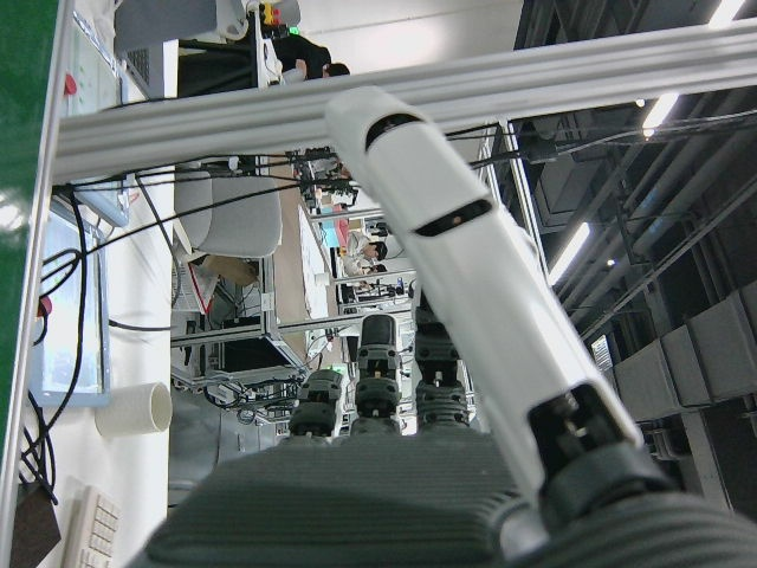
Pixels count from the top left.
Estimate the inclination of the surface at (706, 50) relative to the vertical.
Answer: 4°
